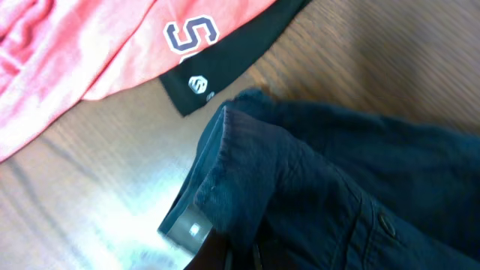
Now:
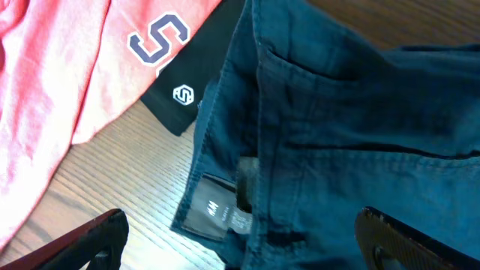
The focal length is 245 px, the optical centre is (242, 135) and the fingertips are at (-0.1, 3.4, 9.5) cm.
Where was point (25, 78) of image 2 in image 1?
[66, 29]
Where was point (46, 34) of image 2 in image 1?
[99, 0]
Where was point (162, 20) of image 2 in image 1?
[198, 20]
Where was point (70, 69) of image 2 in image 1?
[107, 34]
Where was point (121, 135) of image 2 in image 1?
[130, 103]
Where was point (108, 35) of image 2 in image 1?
[151, 17]
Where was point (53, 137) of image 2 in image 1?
[69, 87]
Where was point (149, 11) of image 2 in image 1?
[191, 10]
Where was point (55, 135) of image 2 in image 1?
[72, 85]
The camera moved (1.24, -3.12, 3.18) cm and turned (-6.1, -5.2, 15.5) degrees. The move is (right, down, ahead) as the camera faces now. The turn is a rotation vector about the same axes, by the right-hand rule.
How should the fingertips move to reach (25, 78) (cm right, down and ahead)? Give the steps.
Same point in image 1: (66, 29)
Lens distortion: small
Without the rotation = (66, 29) rotated by (6.1, 5.2, -15.5) degrees = (67, 53)
Shift in x = 67 - 25 = 42 px
Pixels from centre = 67 - 242 = -175 px
Depth = (focal length * move right - pixels from centre * move ahead) / shift = (245 * 1.24 - (-175) * 3.18) / 42 = (303.8 - (-556.5)) / 42 = 860.3 / 42 = 20.5 cm
Right of the camera ~ -18.5 cm
Down from the camera ~ -4.8 cm
From the fingertips = (right, down, depth) - fingertips = (-18.5, -4.8, 20.5) - (-0.1, 3.4, 9.5) = (-18.4, -8.2, 11.0) cm
Is that point where the fingertips would close? no
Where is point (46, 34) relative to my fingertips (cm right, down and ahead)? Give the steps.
Same point in image 1: (99, 0)
Lens distortion: small
Without the rotation = (99, 0) rotated by (6.1, 5.2, -15.5) degrees = (87, 14)
Shift in x = 87 - 46 = 41 px
Pixels from centre = 87 - 242 = -155 px
Depth = (focal length * move right - pixels from centre * move ahead) / shift = (245 * 1.24 - (-155) * 3.18) / 41 = (303.8 - (-492.9)) / 41 = 796.7 / 41 = 19.4 cm
Right of the camera ~ -15.7 cm
Down from the camera ~ -8.1 cm
From the fingertips = (right, down, depth) - fingertips = (-15.7, -8.1, 19.4) - (-0.1, 3.4, 9.5) = (-15.6, -11.5, 9.9) cm
Is that point where the fingertips would close? no
